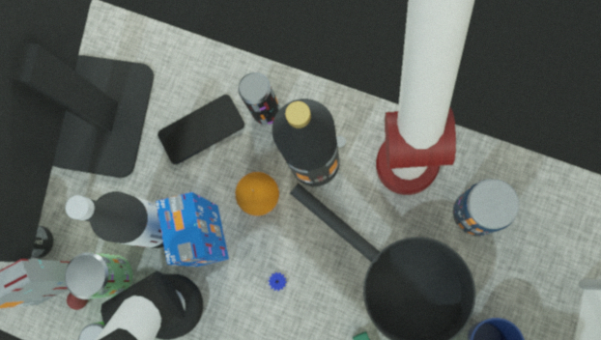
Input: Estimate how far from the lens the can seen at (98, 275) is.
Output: It's roughly 90.4 cm from the lens.
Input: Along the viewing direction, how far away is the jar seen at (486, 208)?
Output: I'd estimate 85.0 cm.
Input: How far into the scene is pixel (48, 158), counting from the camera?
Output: It's 91.0 cm away.
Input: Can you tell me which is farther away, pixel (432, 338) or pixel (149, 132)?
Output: It's pixel (149, 132).
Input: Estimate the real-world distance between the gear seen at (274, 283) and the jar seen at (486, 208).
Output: It comes to 37.2 cm.
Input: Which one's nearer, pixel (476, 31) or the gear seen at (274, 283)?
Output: The gear seen at (274, 283) is the nearer one.
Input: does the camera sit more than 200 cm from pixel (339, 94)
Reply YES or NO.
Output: NO
